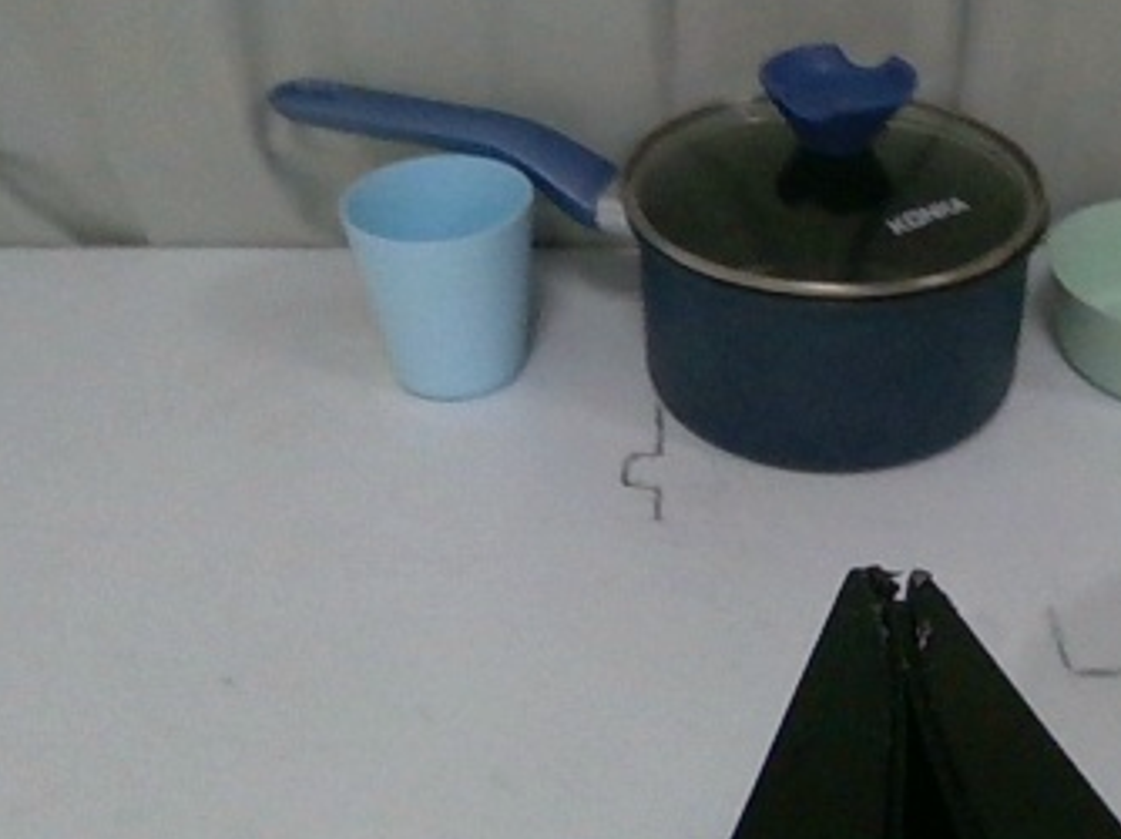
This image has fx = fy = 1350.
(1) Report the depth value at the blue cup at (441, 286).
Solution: Approx. 52.2cm.
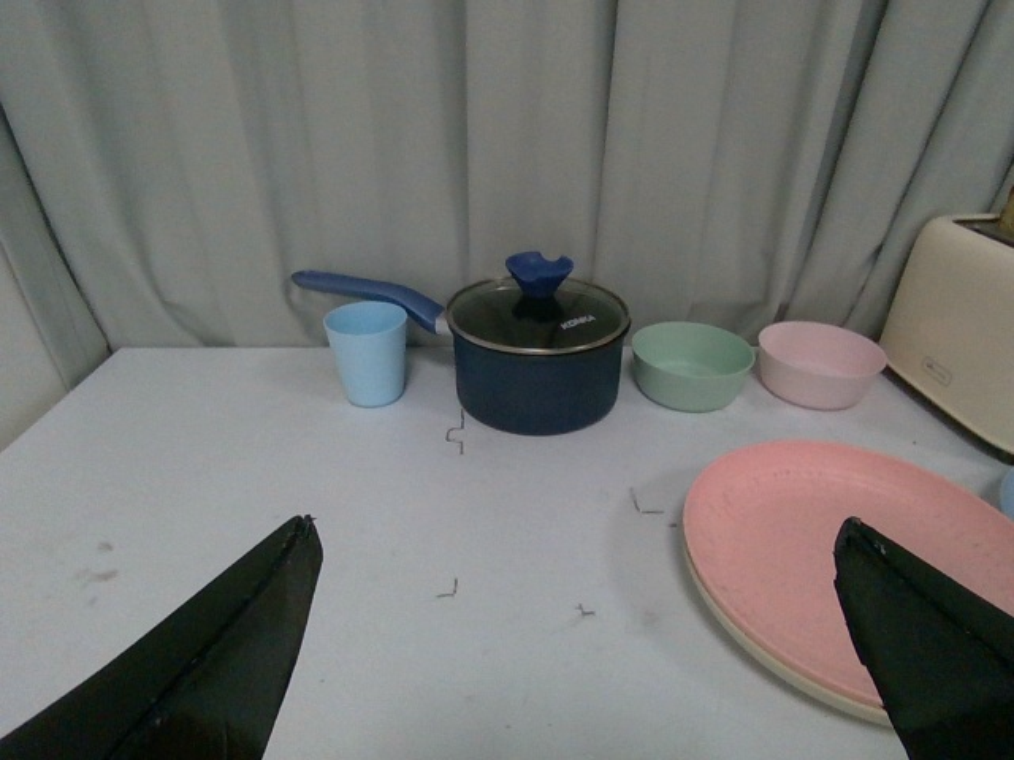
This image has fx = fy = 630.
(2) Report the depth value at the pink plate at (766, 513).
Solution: Approx. 46.2cm.
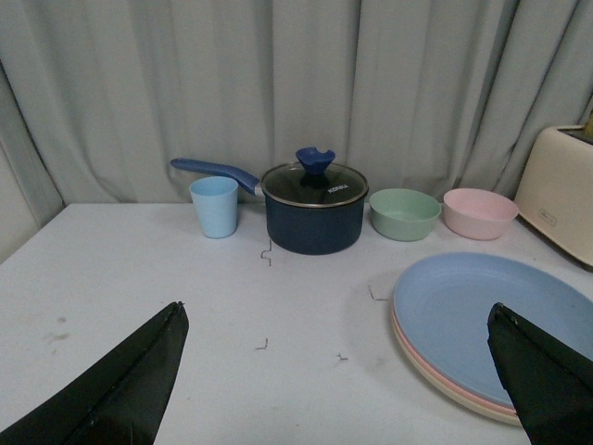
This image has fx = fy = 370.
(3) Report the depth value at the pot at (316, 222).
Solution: Approx. 53.2cm.
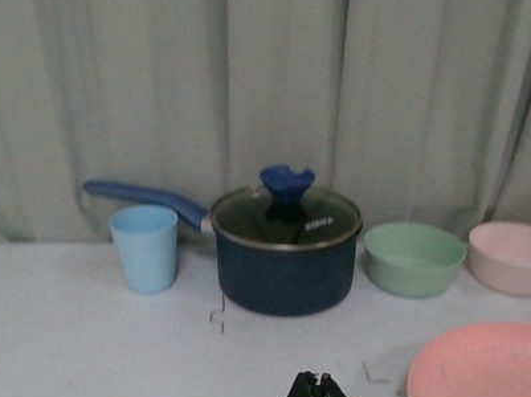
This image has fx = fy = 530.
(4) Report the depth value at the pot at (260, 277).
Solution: Approx. 54.8cm.
